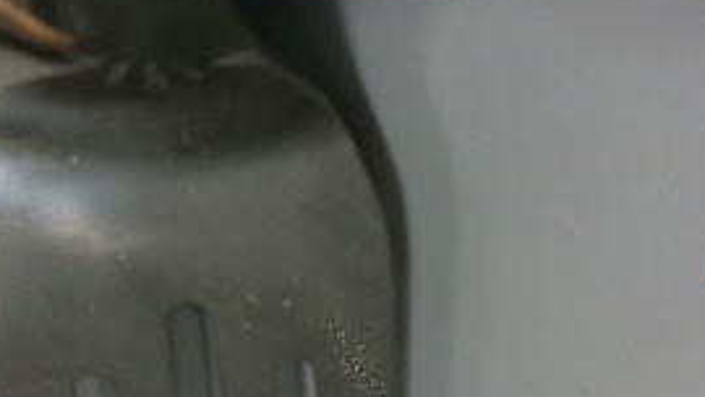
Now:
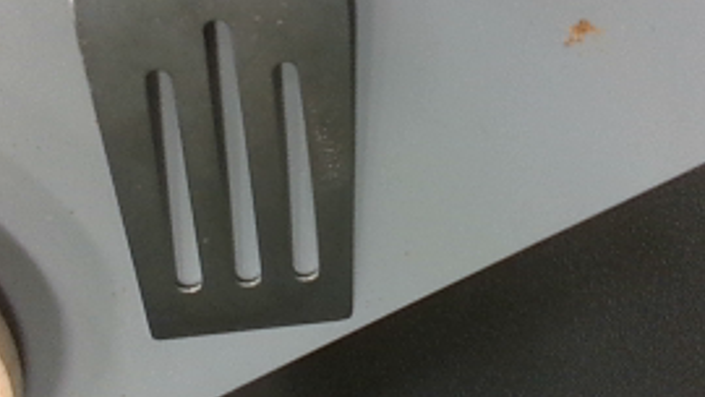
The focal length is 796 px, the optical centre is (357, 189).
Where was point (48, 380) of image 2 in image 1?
out of view
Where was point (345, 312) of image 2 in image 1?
out of view
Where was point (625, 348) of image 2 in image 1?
out of view
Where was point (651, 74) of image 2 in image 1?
out of view
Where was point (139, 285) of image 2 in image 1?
out of view
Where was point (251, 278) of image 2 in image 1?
out of view
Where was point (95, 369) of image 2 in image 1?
out of view
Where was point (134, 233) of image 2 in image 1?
out of view
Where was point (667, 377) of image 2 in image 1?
out of view
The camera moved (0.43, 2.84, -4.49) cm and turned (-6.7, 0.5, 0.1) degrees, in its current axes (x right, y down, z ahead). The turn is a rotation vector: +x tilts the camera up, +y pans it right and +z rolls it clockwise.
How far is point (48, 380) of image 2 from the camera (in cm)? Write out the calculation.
In image 1: out of view, so can't triangulate
Depth ≈ 17.0 cm
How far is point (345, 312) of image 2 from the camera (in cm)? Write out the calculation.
In image 1: out of view, so can't triangulate
Depth ≈ 16.8 cm
